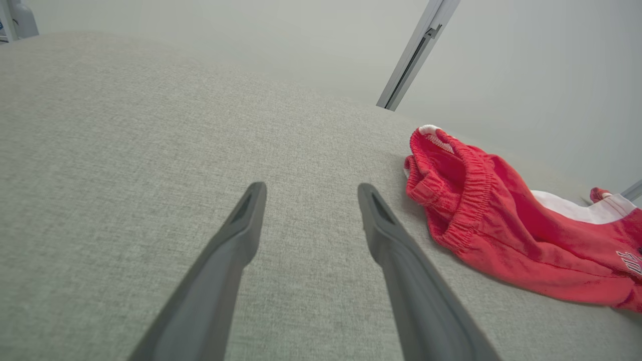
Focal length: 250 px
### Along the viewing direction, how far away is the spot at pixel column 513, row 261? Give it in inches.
7.3 in.

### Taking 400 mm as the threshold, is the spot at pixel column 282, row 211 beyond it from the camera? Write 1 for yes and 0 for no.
0

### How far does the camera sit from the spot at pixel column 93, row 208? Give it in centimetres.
13.7 cm.

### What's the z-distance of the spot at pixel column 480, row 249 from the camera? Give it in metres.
0.185 m.

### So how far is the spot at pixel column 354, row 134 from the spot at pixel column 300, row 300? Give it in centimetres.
20.5 cm.

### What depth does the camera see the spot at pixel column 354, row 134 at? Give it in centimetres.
29.8 cm.

